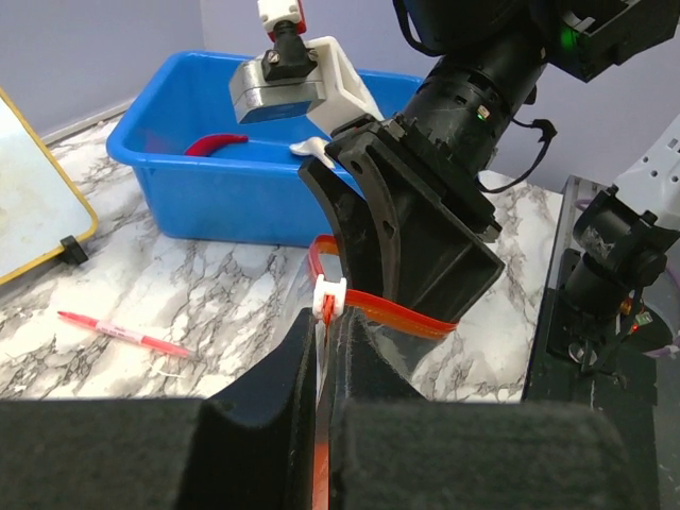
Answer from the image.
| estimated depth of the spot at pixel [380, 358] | 10 cm |
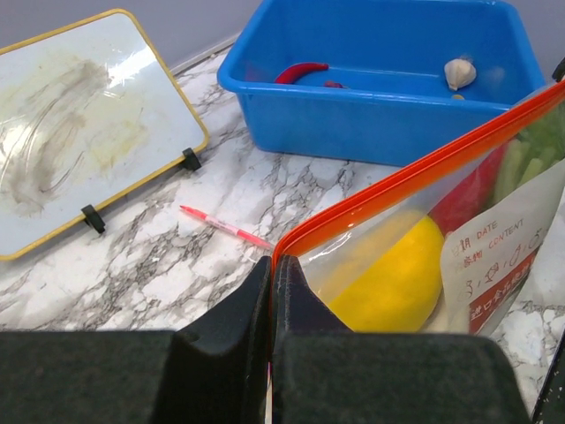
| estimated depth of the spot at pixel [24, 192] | 45 cm |
